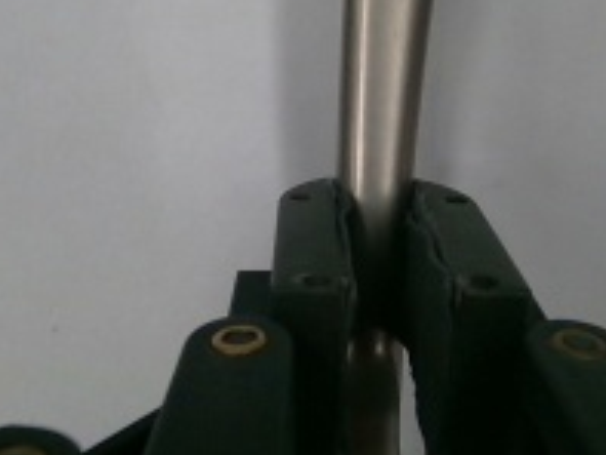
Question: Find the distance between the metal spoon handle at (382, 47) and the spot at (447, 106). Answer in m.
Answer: 0.040 m

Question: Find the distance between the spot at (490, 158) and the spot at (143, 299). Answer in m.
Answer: 0.068 m

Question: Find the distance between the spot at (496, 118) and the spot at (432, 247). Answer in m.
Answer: 0.051 m

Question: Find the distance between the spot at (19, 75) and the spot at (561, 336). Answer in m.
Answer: 0.100 m

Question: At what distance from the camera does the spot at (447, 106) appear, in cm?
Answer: 12.2 cm

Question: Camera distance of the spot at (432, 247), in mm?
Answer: 81 mm

